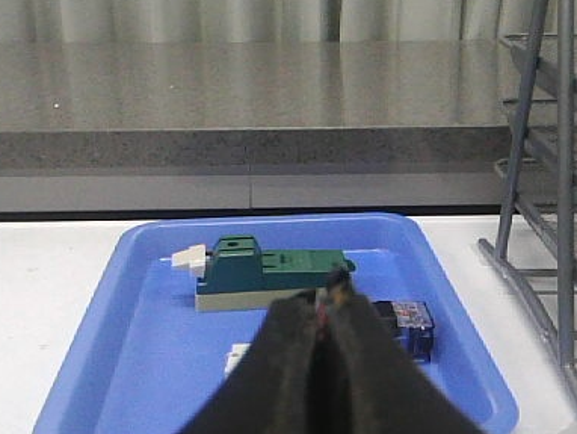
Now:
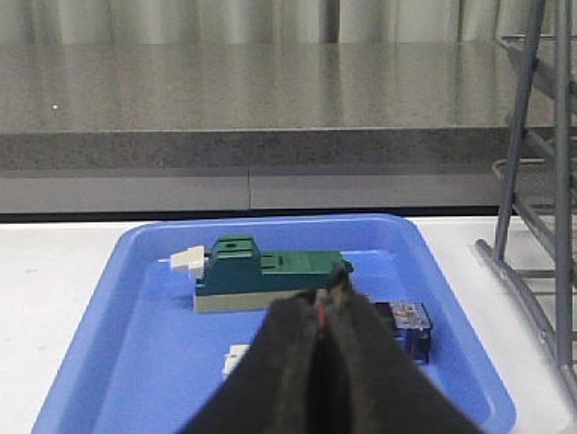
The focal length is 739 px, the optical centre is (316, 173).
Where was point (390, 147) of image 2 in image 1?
[392, 146]
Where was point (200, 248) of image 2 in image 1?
[201, 247]
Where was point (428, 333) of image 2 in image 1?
[430, 332]
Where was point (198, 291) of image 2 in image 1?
[200, 289]
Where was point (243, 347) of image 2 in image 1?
[244, 346]
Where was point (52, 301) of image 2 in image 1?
[53, 300]
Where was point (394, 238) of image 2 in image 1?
[396, 237]
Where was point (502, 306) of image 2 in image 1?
[504, 305]
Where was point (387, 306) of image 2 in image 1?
[389, 304]
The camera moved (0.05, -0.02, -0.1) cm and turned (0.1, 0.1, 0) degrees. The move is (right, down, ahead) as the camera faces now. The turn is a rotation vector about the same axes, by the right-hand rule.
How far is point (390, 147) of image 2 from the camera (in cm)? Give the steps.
In image 1: (392, 146)
Lens distortion: small
With the camera's turn undone = (392, 146) rotated by (-0.1, -0.1, 0) degrees = (391, 147)
Shift in x = 391 - 390 = 1 px, too small to triangulate
Estimated depth ~ 73.8 cm
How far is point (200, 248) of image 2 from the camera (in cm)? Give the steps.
In image 1: (201, 247)
Lens distortion: small
With the camera's turn undone = (201, 247) rotated by (-0.1, -0.1, 0) degrees = (200, 248)
Shift in x = 200 - 200 = 0 px, too small to triangulate
Estimated depth ~ 58.1 cm
